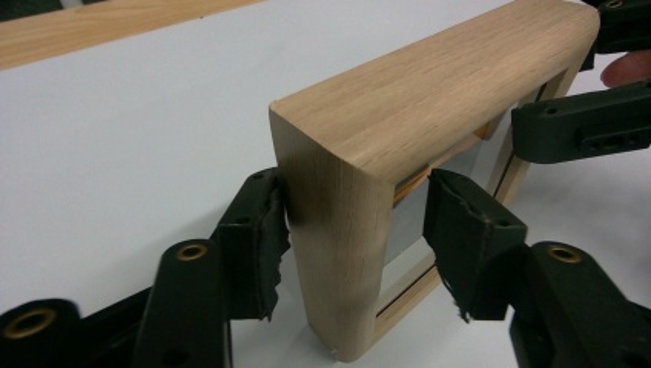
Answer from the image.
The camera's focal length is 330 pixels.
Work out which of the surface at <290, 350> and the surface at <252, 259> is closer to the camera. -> The surface at <252, 259>
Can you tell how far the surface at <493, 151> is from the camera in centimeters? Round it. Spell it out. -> Thirteen centimetres
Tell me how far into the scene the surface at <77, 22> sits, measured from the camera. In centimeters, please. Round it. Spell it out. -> Thirty centimetres
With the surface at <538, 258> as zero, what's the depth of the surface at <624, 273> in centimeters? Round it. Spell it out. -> Thirteen centimetres
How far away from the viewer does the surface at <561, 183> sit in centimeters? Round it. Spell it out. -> Twenty-three centimetres
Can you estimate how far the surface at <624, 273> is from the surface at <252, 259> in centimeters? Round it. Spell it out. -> Twenty-four centimetres
